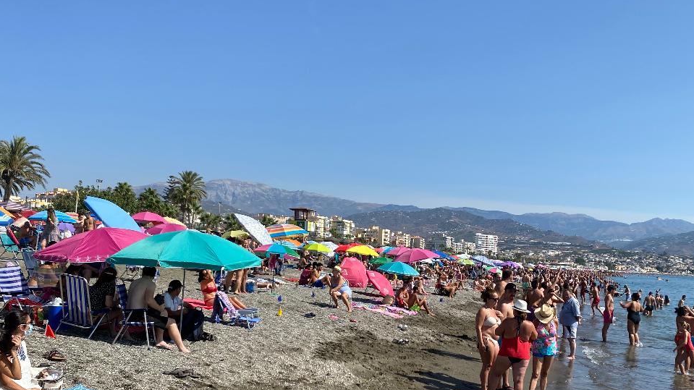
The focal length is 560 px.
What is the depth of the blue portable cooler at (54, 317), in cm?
798.0
